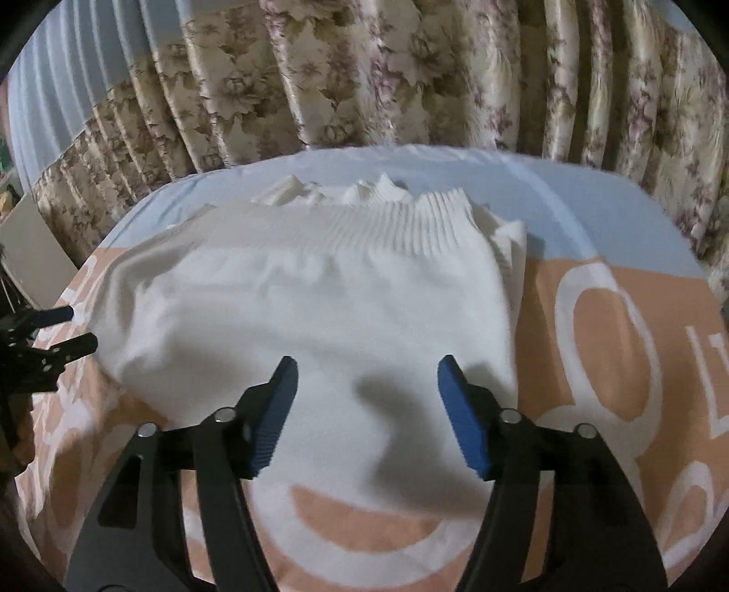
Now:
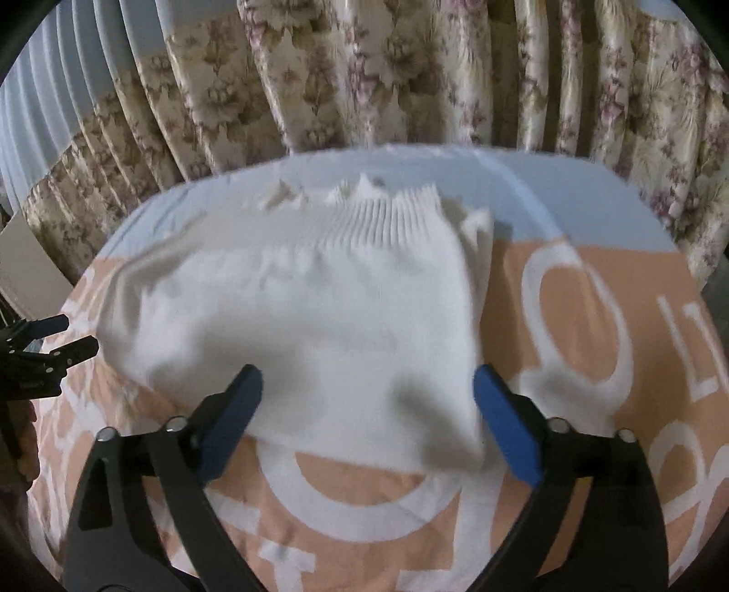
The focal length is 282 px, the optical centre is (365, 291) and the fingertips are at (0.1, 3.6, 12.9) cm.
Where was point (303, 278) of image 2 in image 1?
[312, 285]
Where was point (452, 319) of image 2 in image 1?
[482, 342]
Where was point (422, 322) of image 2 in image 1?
[447, 344]
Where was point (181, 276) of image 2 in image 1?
[178, 274]
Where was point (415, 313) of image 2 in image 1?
[440, 333]
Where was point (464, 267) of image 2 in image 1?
[497, 283]
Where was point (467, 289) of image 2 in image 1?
[500, 308]
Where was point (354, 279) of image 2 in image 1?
[370, 290]
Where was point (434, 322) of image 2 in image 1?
[462, 345]
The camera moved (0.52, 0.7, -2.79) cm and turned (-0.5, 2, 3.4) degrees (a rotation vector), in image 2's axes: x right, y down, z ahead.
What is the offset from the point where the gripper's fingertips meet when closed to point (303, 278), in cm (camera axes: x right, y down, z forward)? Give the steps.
Match in image 1: (312, 285)
Lens distortion: small
Without the rotation = (312, 285) rotated by (0.5, -2, -3.4) degrees = (301, 286)
Disparity in y = 286 - 278 = 8 px, too small to triangulate
Estimated depth: about 23.0 cm
Right of the camera = (x - centre x) * depth / focal length = (303 - 365) * 23.0 / 282 = -5.1 cm
Down from the camera = (y - centre y) * depth / focal length = (278 - 291) * 23.0 / 282 = -1.1 cm
From the fingertips = (right, down, depth) - fingertips = (-5.1, -1.1, 23.0) - (0.1, 3.6, 12.9) = (-5.2, -4.7, 10.1) cm
Would the fingertips close on that exact spot? no
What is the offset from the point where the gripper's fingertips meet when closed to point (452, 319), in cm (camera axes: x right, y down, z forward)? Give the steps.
Match in image 1: (482, 342)
Lens distortion: too large to triangulate
Estimated depth: about 17.7 cm
Right of the camera: about 5.7 cm
Down from the camera: about 1.8 cm
From the fingertips = (right, down, depth) - fingertips = (5.7, 1.8, 17.7) - (0.1, 3.6, 12.9) = (5.6, -1.8, 4.8) cm
Would the fingertips close on that exact spot? no
